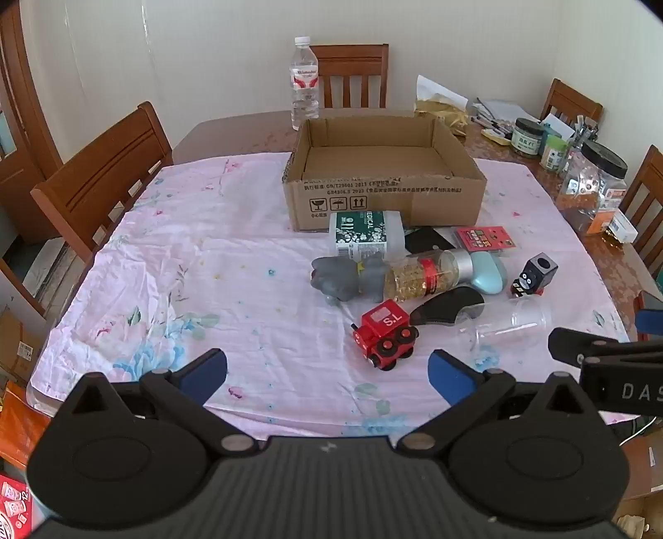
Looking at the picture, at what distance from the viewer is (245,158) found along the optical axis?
54.3cm

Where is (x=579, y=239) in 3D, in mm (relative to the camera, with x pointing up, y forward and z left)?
(63, 374, -407)

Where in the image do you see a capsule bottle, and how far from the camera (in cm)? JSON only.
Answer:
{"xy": [426, 278], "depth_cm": 28.8}

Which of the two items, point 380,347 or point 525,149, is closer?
point 380,347

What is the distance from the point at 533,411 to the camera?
0.061 m

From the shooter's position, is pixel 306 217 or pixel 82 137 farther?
pixel 82 137

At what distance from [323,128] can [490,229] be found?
1.104 feet

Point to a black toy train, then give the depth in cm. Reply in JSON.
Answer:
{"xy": [534, 276], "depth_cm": 27.5}

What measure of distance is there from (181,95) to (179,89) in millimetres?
39

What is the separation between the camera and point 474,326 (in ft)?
0.942

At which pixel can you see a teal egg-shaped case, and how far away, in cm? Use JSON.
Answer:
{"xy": [488, 272], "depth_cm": 31.0}

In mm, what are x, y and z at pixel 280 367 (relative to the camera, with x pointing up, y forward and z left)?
(-81, 272, 43)

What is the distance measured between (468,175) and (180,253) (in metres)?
0.405

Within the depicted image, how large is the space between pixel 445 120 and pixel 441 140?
17.2 centimetres

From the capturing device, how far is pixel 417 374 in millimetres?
261

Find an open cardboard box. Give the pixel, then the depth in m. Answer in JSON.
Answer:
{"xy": [385, 199], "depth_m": 0.355}

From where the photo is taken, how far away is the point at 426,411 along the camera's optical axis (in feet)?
0.777

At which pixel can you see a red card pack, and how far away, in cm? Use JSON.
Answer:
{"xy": [484, 239], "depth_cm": 36.3}

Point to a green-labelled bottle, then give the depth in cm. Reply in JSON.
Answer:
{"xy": [364, 236], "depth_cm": 32.4}

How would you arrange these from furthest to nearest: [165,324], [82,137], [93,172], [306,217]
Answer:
[82,137] > [93,172] > [306,217] > [165,324]

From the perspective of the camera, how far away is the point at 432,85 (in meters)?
0.555

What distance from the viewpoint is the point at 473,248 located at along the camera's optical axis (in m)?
0.350

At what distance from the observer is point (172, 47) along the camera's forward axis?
1.007m
